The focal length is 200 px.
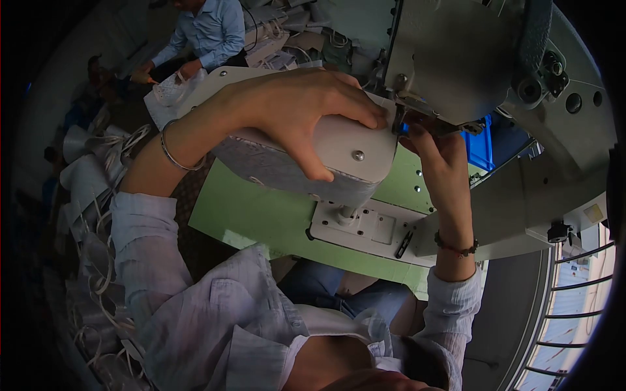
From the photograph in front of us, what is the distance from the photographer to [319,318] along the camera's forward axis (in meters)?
0.269

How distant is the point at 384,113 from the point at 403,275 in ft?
1.821

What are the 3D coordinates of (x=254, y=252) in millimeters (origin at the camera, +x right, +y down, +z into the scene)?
(-156, 139, 458)

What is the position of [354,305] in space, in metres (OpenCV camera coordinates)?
(0.122, 0.373, 0.598)

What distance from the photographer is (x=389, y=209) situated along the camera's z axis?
25.65 inches

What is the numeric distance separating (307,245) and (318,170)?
47.8 cm

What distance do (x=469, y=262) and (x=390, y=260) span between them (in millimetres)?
416

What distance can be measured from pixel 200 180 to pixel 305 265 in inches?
20.92

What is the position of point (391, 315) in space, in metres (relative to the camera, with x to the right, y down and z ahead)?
(0.260, 0.429, 0.588)

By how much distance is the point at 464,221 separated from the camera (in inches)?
6.98

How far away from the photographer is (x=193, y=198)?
2.275 feet

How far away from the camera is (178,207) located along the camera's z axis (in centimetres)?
65.9

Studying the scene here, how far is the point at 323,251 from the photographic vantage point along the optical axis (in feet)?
2.067

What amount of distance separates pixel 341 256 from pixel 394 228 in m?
0.198

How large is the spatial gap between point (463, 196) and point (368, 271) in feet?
1.614

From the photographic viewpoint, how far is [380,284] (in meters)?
0.672

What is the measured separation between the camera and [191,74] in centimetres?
68.0

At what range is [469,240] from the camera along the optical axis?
18.6 cm
